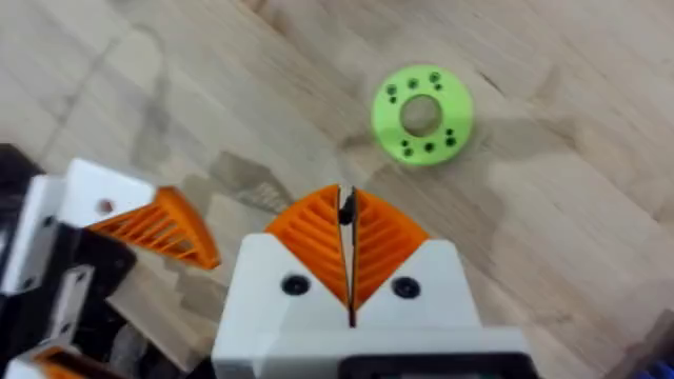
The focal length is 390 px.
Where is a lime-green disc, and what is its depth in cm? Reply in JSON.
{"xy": [417, 80], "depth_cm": 34.0}
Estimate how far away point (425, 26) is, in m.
0.349
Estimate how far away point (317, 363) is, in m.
0.092
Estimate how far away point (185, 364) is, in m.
0.436
